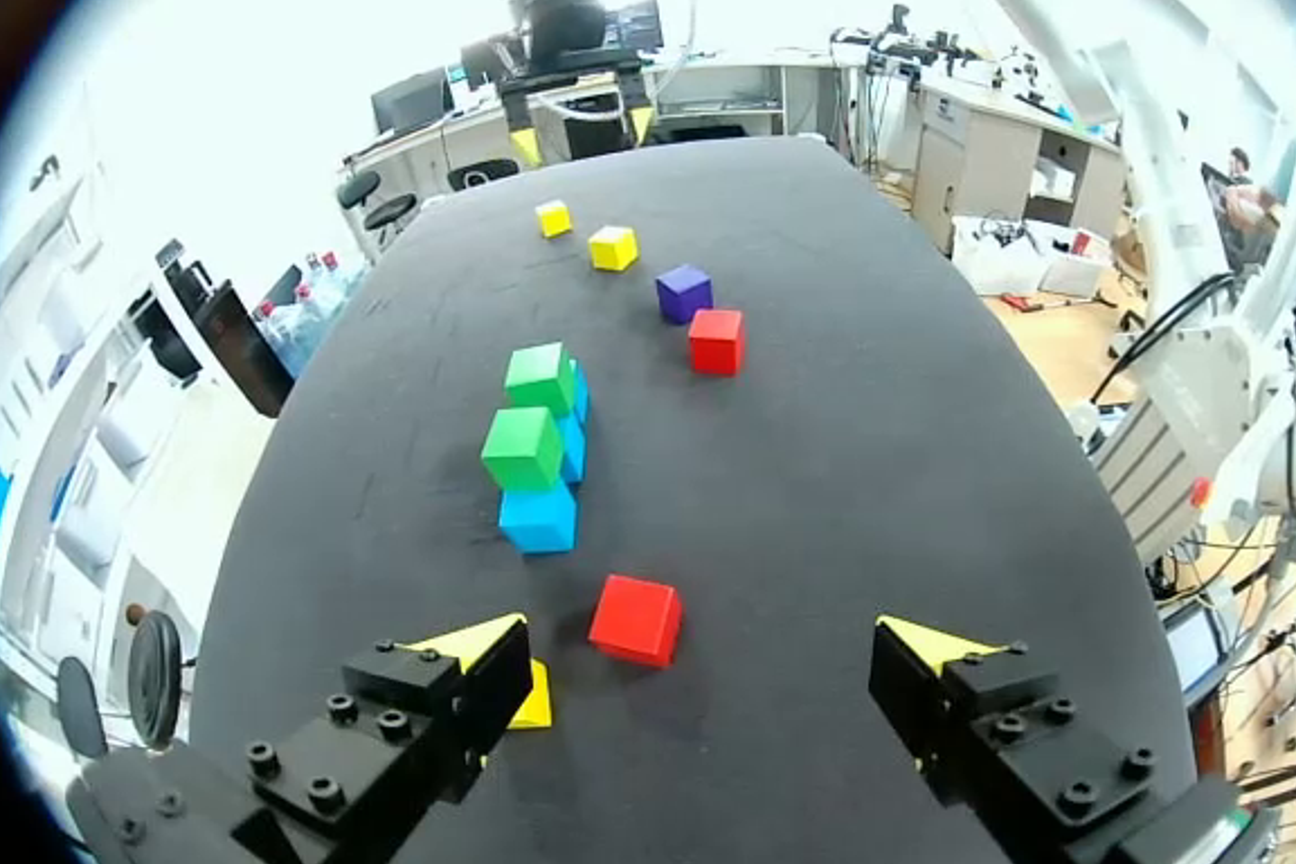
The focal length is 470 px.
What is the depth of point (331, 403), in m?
0.342
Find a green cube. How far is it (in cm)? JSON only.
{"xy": [525, 442], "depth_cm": 21.0}
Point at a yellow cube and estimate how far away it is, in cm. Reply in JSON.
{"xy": [615, 244], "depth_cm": 38.3}
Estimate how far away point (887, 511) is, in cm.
23.7
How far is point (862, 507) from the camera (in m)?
0.241
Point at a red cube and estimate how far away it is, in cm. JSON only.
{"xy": [640, 615], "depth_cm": 18.7}
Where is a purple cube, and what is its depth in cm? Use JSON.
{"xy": [685, 289], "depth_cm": 32.5}
